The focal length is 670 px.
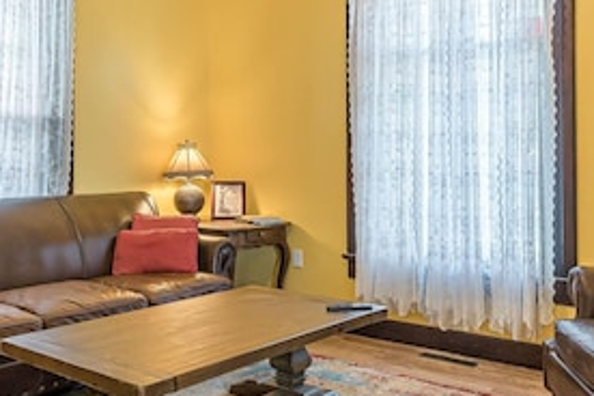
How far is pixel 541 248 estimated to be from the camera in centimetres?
375

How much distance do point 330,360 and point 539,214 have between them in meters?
1.45

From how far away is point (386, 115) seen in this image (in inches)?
169

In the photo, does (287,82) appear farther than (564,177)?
Yes

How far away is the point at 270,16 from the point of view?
4945 millimetres

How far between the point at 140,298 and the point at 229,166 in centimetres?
190

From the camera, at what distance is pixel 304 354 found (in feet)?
10.5

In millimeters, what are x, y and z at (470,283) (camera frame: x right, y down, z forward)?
(1019, 491, 3996)

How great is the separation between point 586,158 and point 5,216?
3.28m

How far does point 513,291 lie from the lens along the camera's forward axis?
3.84 metres

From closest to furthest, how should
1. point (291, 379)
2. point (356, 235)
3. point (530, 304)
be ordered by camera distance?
point (291, 379) → point (530, 304) → point (356, 235)

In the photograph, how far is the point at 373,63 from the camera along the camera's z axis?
14.2 feet

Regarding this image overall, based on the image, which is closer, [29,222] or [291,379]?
[291,379]

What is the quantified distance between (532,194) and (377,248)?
1072 millimetres

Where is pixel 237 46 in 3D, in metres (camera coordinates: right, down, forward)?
(-0.47, -1.20, 5.15)

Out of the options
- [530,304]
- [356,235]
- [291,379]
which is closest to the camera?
[291,379]

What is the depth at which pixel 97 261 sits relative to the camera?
4147mm

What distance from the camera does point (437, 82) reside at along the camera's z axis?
4.05 meters

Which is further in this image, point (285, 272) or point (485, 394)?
point (285, 272)

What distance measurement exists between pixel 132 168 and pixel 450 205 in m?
2.26

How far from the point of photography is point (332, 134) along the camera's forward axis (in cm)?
466

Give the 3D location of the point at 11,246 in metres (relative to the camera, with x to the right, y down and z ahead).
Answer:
(-1.61, 0.27, 3.78)

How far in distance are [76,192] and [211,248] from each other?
3.36ft
